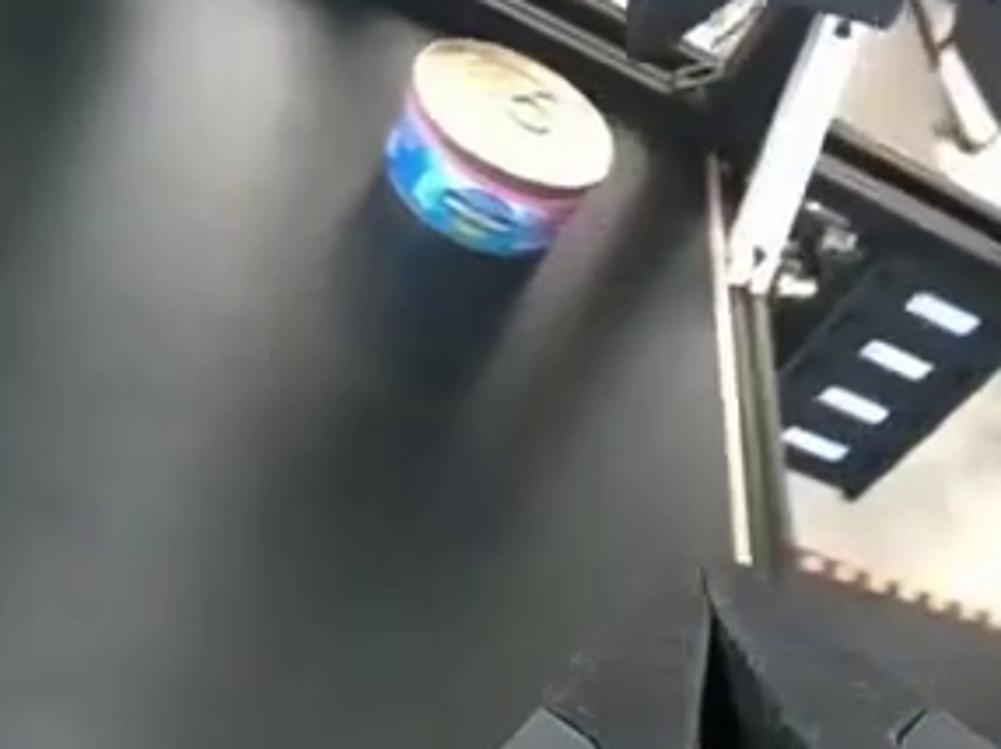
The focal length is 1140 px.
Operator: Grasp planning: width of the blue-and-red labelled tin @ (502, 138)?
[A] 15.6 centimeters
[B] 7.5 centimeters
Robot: B
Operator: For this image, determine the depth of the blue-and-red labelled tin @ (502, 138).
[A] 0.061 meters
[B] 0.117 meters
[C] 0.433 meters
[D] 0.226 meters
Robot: C
